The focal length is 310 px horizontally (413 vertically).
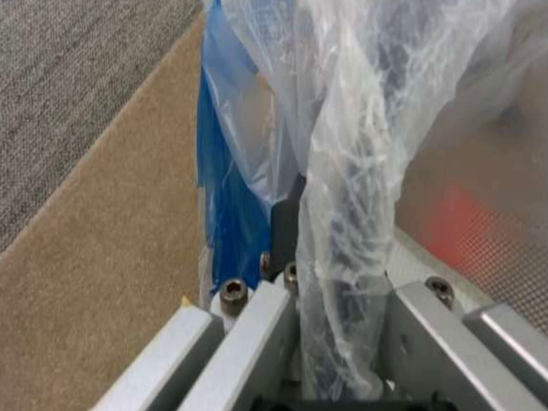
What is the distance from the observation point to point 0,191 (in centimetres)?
40.4

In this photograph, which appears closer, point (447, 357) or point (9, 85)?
point (447, 357)

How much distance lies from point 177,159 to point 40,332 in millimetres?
228

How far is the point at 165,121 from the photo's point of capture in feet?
1.53

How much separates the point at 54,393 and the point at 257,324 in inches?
15.87

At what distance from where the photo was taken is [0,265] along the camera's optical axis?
38.2 cm

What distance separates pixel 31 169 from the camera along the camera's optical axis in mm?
417

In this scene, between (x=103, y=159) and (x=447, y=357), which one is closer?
(x=447, y=357)

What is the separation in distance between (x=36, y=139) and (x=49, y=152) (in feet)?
0.07

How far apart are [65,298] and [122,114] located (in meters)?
0.20

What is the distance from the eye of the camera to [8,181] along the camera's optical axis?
0.41 metres

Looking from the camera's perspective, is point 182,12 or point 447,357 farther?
point 182,12

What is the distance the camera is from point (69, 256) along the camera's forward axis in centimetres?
40.1

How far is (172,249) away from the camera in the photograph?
431 mm

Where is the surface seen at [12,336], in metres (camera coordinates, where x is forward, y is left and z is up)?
(0.370, 0.303, -0.114)

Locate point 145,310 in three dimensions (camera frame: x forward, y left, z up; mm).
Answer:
(407, 164, -101)

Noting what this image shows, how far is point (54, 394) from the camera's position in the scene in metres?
0.37
